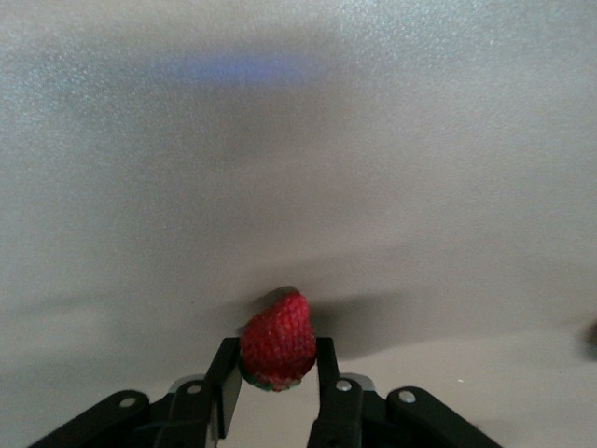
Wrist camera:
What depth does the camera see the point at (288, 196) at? 0.129 metres.
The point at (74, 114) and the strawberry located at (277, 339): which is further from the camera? The strawberry located at (277, 339).
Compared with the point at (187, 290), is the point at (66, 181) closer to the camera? Yep.
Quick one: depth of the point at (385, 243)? 0.138 metres.
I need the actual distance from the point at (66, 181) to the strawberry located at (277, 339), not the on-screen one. 0.095 metres.
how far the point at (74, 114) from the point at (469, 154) 0.132 metres.
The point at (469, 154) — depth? 0.122 metres.
